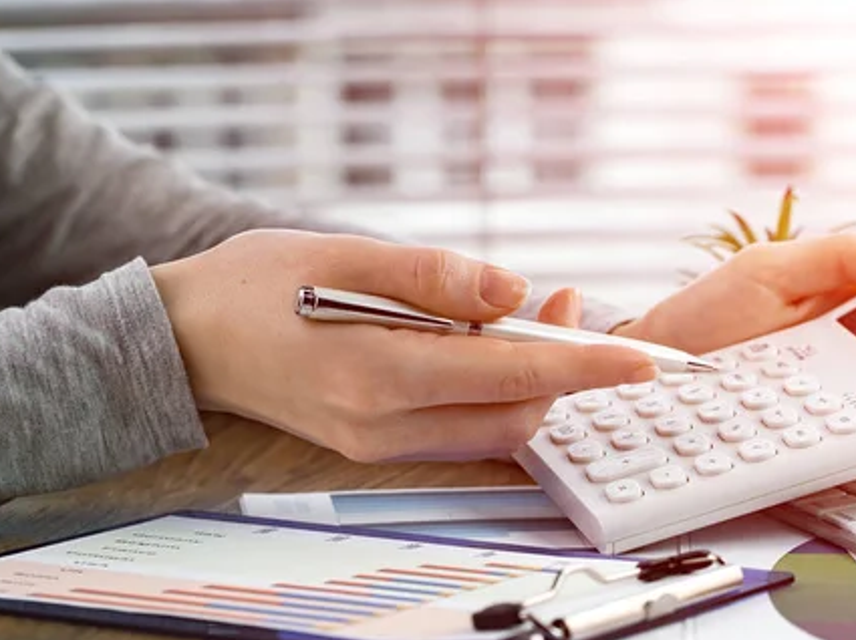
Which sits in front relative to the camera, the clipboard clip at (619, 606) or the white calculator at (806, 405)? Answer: The clipboard clip
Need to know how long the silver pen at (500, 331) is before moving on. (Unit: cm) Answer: 14.1cm
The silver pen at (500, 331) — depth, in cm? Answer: 77.2cm
